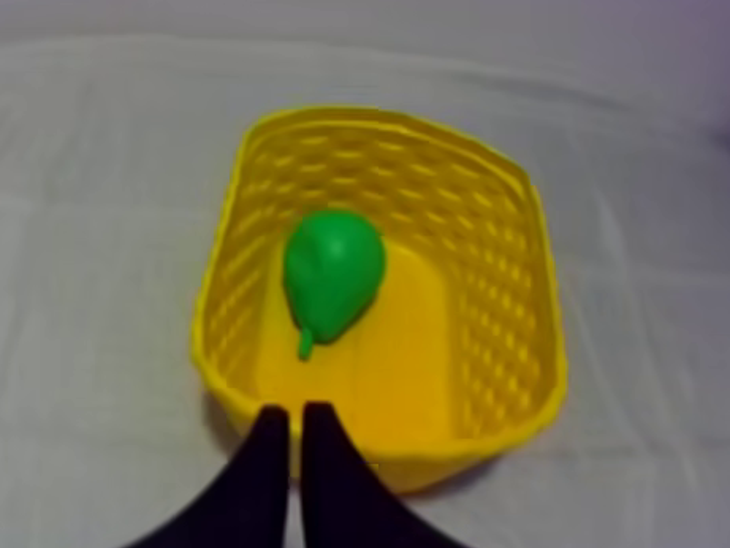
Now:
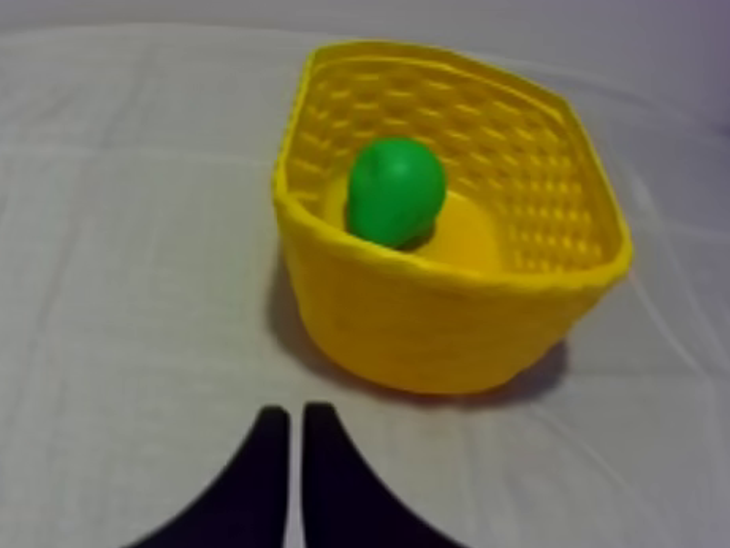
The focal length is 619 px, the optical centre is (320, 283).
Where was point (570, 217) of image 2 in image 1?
[517, 312]
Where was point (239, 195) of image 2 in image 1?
[182, 262]
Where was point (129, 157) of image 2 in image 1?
[72, 215]
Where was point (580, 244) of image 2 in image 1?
[521, 350]
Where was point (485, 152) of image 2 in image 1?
[440, 212]
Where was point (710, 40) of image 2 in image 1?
[705, 46]
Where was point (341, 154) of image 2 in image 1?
[285, 215]
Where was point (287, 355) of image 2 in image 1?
[221, 453]
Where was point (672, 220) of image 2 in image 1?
[640, 263]
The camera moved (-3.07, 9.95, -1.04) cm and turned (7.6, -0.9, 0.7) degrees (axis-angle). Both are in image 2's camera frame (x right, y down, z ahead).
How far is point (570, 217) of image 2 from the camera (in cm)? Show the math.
Match in image 1: (517, 312)
Lens distortion: too large to triangulate
Depth by eye: about 34.6 cm
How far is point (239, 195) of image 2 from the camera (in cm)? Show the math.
Match in image 1: (182, 262)
Lens distortion: small
Without the rotation = (182, 262) rotated by (-7.6, 0.9, -0.7) degrees = (192, 346)
Disparity in y = 346 - 195 = 151 px
Pixels from centre = 346 - 283 = 63 px
Depth = (focal length * move down - pixels from centre * move ahead) / disparity = (619 * 9.95 - 63 * (-1.04)) / 151 = (6159.05 - (-65.52)) / 151 = 6224.57 / 151 = 41.2 cm
